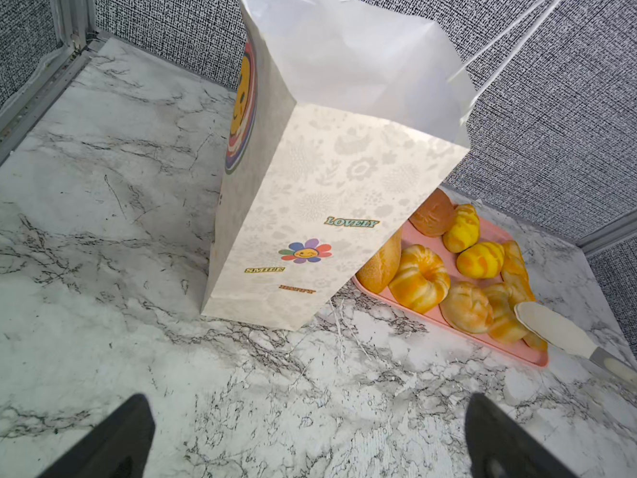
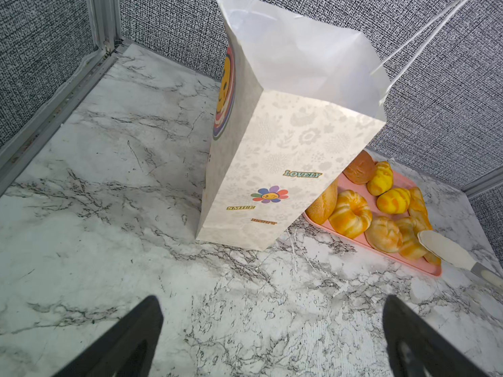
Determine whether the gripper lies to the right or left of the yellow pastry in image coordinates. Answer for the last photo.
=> left
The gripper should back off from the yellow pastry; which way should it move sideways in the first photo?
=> left
